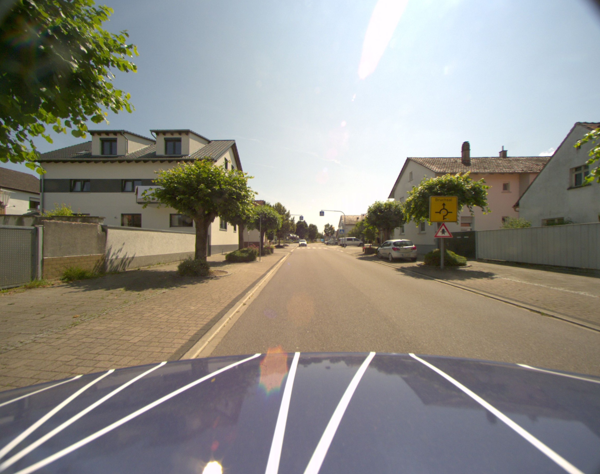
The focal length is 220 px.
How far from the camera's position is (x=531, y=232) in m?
10.6

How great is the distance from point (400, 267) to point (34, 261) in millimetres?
14578

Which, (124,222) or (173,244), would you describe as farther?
(124,222)

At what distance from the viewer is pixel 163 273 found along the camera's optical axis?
9.64 m

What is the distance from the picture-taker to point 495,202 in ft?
59.5

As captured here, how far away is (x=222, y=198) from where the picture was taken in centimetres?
881

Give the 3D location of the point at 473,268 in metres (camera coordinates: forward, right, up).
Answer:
(11.11, 8.60, -1.55)

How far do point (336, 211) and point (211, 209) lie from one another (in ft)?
102

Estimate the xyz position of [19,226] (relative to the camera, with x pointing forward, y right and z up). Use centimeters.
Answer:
(820, -1045, 41)

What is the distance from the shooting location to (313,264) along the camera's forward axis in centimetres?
1368

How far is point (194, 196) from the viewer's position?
815cm

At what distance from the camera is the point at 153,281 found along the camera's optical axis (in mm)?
7906

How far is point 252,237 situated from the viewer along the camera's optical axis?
123 feet

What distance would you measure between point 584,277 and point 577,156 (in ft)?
23.1

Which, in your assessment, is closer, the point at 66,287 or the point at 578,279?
the point at 66,287

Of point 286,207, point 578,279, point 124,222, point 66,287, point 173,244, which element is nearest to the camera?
point 66,287

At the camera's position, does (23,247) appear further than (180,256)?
No

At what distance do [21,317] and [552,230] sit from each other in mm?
17358

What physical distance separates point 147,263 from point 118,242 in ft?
6.59

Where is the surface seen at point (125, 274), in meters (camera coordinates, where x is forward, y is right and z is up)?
(8.88, -7.04, -1.51)

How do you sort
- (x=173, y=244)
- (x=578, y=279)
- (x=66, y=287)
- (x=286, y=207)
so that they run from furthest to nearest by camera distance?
1. (x=286, y=207)
2. (x=173, y=244)
3. (x=578, y=279)
4. (x=66, y=287)

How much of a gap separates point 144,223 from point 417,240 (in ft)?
78.6

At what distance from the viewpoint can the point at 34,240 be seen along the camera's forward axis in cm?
608
